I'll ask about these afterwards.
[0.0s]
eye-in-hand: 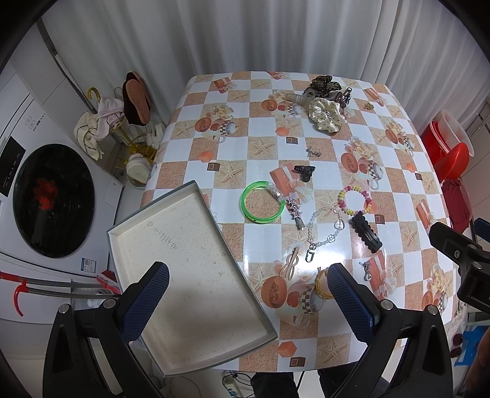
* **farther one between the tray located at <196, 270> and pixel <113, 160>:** Pixel <113, 160>.
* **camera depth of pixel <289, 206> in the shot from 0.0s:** 32.9 cm.
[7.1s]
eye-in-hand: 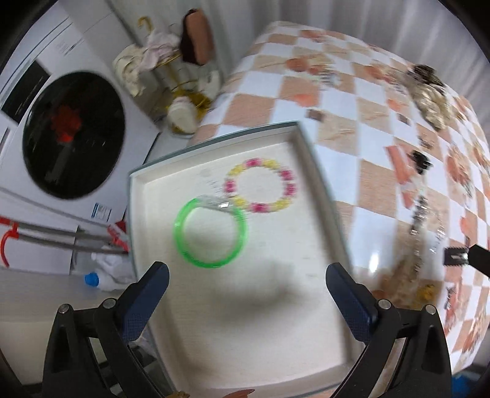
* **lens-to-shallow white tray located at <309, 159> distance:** 18.4 cm.
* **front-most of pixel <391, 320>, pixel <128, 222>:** Pixel <391, 320>.
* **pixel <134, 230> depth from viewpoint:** 18.3 cm.
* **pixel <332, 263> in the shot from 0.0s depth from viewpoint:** 28.6 cm.
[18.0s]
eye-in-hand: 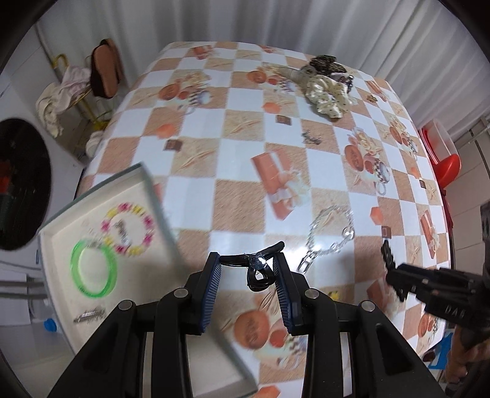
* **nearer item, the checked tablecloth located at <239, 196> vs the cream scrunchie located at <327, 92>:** The checked tablecloth.
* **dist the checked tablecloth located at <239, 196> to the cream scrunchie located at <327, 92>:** 26.5 cm.
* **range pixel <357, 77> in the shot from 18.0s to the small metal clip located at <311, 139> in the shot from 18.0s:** 38.1 cm.
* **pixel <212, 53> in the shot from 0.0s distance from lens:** 55.0 cm.
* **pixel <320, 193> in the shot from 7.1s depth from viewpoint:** 17.8 cm.
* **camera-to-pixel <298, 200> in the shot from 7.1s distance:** 19.5 cm.
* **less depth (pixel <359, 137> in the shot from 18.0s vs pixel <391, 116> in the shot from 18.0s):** Pixel <359, 137> in the shot from 18.0s.
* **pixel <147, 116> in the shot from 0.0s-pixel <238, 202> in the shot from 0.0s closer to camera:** Pixel <238, 202> in the shot from 0.0s.
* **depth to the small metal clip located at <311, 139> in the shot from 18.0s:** 27.4 cm.
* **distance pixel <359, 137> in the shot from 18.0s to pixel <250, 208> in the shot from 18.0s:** 25.8 cm.
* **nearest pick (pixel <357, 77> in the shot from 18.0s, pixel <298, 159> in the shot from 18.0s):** Pixel <298, 159> in the shot from 18.0s.
